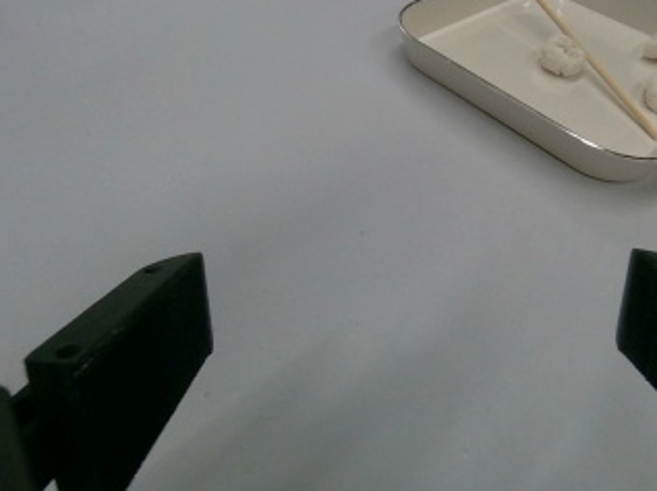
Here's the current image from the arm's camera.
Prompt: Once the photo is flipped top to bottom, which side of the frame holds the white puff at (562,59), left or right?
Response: Right

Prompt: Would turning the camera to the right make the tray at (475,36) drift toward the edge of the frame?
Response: No

